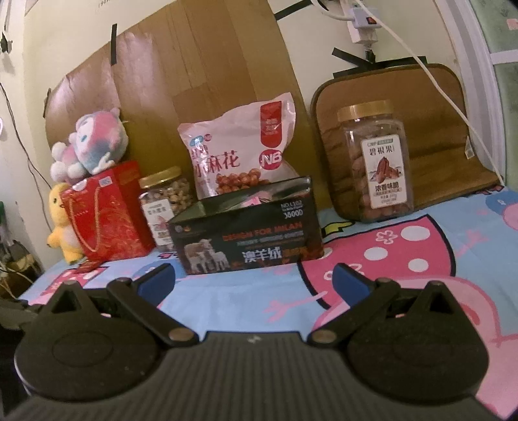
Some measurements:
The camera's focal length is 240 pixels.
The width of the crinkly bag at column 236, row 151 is 197 mm.
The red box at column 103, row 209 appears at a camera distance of 432 mm.
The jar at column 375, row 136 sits 283 mm from the camera.
